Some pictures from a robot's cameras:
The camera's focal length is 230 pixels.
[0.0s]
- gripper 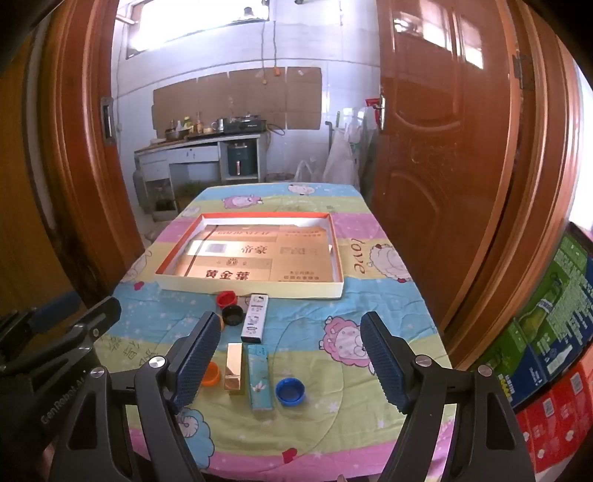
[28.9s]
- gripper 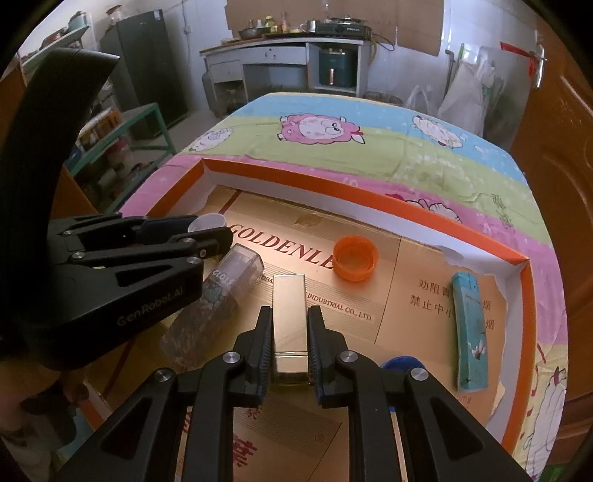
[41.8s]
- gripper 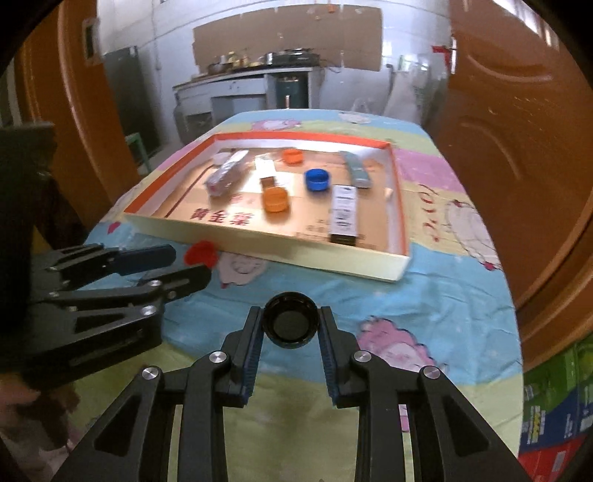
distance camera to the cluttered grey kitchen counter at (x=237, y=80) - 130.0 centimeters
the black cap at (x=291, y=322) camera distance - 12.1 centimeters
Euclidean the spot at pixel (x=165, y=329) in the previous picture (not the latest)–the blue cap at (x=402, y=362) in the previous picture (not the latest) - 14.6 centimeters
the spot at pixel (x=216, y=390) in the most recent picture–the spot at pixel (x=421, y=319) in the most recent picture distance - 14.8 centimeters
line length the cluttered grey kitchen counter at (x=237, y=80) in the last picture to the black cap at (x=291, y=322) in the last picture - 181.6 centimeters
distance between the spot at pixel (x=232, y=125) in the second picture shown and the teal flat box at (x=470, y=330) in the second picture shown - 38.0 centimeters
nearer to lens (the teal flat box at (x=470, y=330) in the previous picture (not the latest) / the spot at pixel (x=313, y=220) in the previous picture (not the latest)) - The teal flat box at (x=470, y=330) in the previous picture (not the latest)
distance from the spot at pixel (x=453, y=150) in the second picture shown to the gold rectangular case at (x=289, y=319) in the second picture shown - 32.5 centimeters
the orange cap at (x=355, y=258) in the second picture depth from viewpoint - 14.9 centimeters
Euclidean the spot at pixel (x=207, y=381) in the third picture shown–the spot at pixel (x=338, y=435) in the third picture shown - 9.3 centimeters
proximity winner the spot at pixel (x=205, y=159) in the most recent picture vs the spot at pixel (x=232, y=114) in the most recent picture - The spot at pixel (x=205, y=159) in the most recent picture
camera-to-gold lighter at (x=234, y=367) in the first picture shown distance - 22.2 centimeters
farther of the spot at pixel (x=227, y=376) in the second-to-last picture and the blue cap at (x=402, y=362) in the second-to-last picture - The blue cap at (x=402, y=362) in the second-to-last picture
